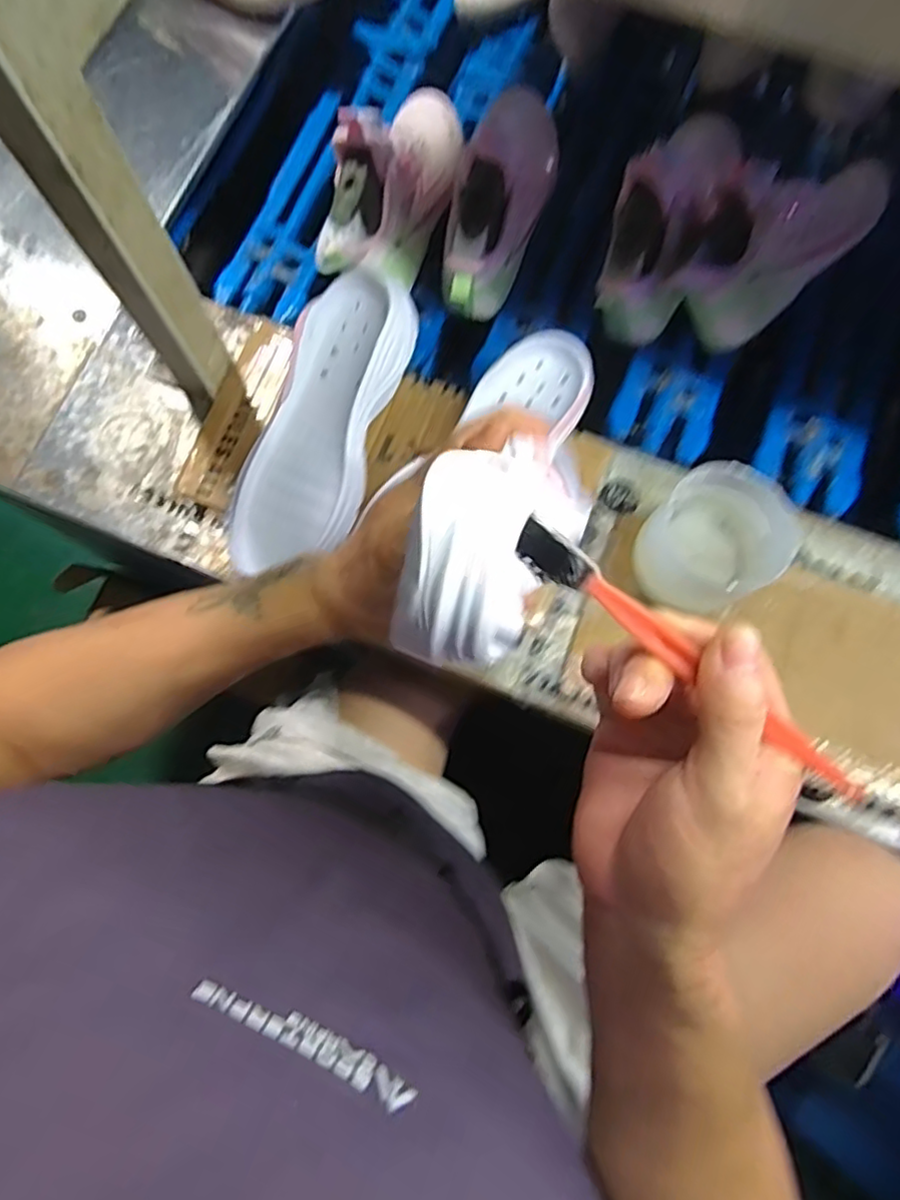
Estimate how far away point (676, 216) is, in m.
0.561
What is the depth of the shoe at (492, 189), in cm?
60.9
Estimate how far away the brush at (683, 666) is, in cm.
23.9
